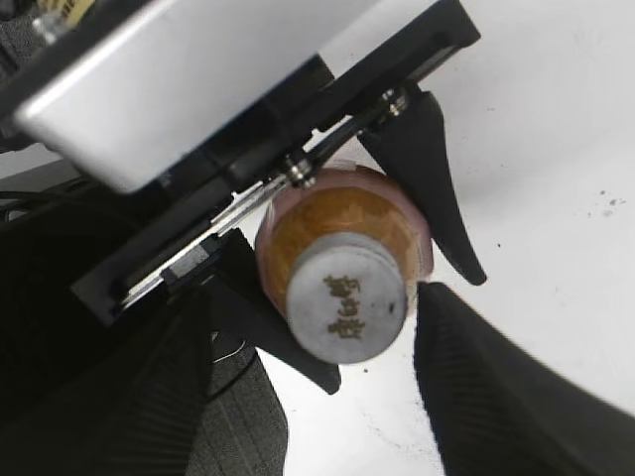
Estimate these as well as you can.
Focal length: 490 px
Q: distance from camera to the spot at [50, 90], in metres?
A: 0.078 m
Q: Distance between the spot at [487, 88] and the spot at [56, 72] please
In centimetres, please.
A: 28.5 cm
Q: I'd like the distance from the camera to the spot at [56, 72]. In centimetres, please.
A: 7.8 cm
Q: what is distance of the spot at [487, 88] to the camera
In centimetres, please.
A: 31.3 cm
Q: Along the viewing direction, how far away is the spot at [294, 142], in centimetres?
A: 13.8 cm
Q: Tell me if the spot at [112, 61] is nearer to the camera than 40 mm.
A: no
